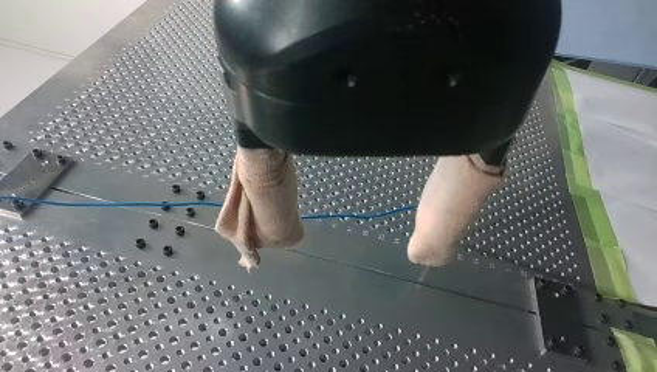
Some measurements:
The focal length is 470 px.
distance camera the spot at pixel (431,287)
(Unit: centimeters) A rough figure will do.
54 cm
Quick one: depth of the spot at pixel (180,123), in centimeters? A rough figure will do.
67 cm
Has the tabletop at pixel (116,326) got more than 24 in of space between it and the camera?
nope
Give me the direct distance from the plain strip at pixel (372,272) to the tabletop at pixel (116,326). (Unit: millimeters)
268 mm
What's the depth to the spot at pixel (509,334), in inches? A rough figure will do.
20 in
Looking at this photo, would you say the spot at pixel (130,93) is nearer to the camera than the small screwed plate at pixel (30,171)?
nope
